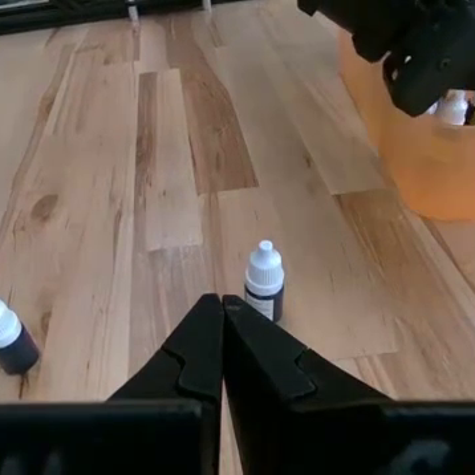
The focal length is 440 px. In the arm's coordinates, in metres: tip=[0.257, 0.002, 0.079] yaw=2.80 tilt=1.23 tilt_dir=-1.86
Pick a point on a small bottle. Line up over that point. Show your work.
Small bottle: pixel (263, 275)
Going straight down, the gripper lands at: (239, 465)
Error right in the image ≈ 0.020 m
Error up in the image ≈ 0.066 m
Image right, in the arm's axes = (cos(yaw), sin(yaw)) = (cos(2.80), sin(2.80)) = (-0.942, 0.335)
Image up, in the arm's axes = (-sin(yaw), cos(yaw)) = (-0.335, -0.942)
Move = error right × image right + error up × image up = 0.020 × (-0.942, 0.335) + 0.066 × (-0.335, -0.942) = (-0.041, -0.055) m
Goal = tip + move = (0.257, 0.002) + (-0.041, -0.055) = (0.216, -0.053) m
Length of the move = √((-0.041)² + (-0.055)²) = 0.069 m
Lined up before the move (within 0.02 m)? 0.069 ≥ 0.02, so no
